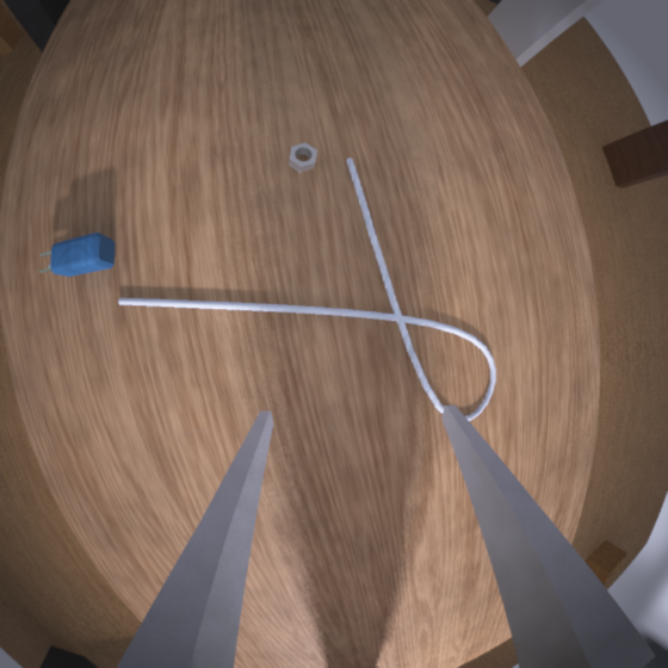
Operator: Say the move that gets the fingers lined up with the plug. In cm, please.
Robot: left by 18.1 and up by 7.2
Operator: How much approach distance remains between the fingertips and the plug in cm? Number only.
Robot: 5.6
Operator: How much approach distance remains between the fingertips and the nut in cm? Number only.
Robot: 13.3
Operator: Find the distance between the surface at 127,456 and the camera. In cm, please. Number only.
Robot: 18.7
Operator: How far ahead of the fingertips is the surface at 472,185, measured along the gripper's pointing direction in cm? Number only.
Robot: 16.3
